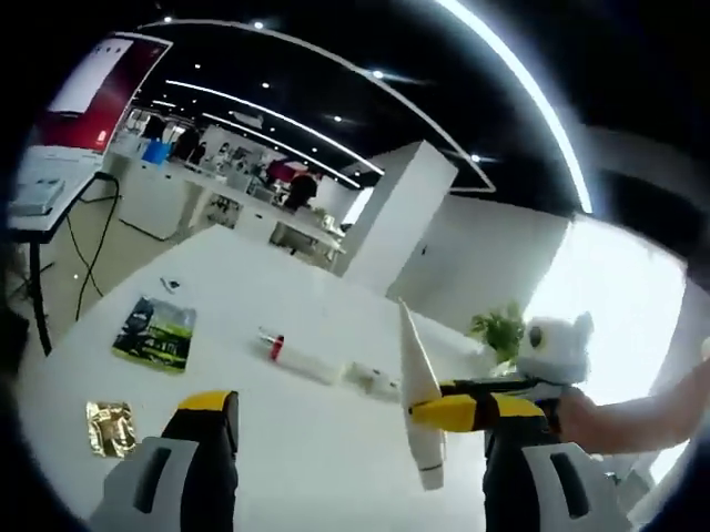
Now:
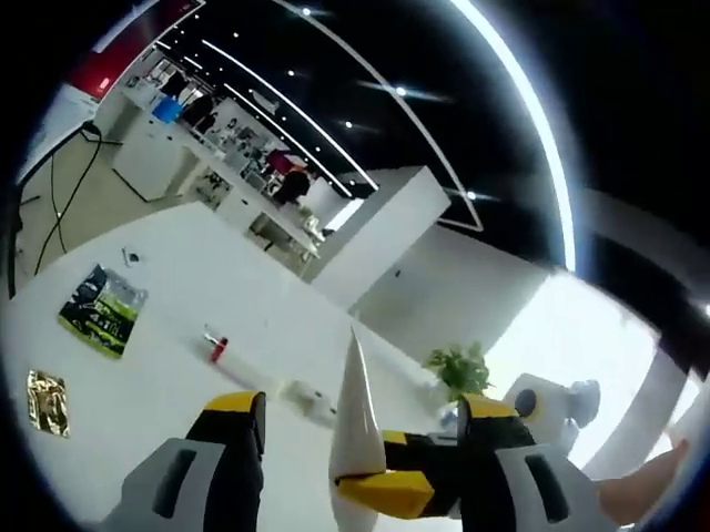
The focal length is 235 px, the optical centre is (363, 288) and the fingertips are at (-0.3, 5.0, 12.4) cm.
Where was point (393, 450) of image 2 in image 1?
[445, 389]
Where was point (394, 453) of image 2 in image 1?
[446, 390]
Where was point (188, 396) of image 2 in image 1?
[256, 395]
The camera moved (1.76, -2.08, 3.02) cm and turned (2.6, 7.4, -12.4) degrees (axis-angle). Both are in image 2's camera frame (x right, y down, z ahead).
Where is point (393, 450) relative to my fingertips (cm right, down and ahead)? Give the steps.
Same point in image 1: (445, 389)
Lens distortion: too large to triangulate
Estimated depth ~ 13.8 cm
Right of the camera ~ 2.1 cm
Down from the camera ~ 11.6 cm
Offset = (right, down, depth) - fingertips = (2.1, 11.6, 13.8) - (-0.3, 5.0, 12.4) = (2.4, 6.6, 1.4) cm
Between the fingers? no
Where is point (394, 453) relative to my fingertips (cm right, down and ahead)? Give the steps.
Same point in image 1: (446, 390)
Lens distortion: too large to triangulate
Estimated depth ~ 13.7 cm
Right of the camera ~ 2.2 cm
Down from the camera ~ 11.9 cm
Offset = (right, down, depth) - fingertips = (2.2, 11.9, 13.7) - (-0.3, 5.0, 12.4) = (2.5, 6.9, 1.3) cm
Between the fingers? no
